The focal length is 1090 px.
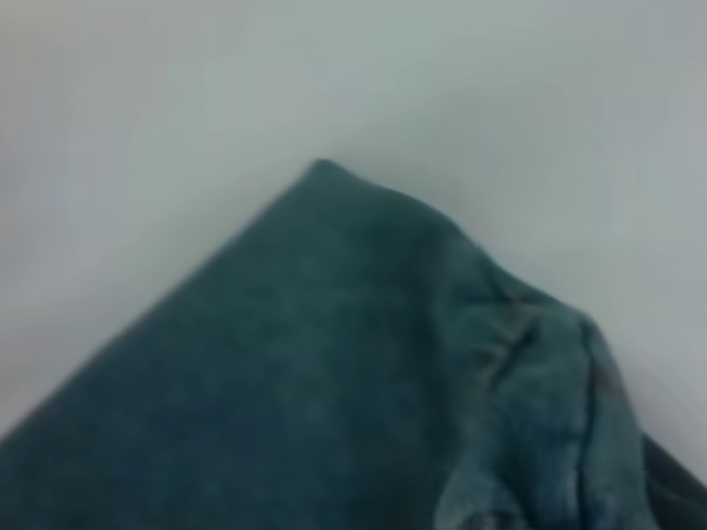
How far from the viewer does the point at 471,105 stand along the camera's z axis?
395mm

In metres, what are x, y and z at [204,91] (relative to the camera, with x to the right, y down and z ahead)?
(-0.056, -0.066, 0.411)

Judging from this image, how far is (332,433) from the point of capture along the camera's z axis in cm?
30.0

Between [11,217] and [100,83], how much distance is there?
0.066 m

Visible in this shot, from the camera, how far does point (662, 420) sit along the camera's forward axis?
31.1 cm

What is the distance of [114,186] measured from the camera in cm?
38.8

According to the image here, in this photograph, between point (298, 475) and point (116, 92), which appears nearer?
point (298, 475)

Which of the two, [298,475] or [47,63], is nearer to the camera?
[298,475]

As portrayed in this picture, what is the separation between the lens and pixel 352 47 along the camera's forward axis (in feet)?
1.370

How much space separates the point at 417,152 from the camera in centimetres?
38.2

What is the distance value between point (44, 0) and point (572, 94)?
0.217 m

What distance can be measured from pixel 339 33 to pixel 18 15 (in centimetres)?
13.1

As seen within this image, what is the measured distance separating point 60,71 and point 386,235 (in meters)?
0.167

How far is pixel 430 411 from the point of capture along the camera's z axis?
11.77 inches

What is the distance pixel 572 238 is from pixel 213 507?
0.145 m

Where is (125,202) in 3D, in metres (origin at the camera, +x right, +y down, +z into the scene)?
(-0.080, -0.022, 0.383)

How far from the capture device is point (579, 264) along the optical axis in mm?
350

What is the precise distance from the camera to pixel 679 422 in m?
0.312

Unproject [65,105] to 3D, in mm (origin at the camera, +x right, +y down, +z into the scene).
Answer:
(-108, -60, 413)

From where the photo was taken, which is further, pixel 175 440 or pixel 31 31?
pixel 31 31

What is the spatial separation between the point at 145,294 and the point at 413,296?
93mm
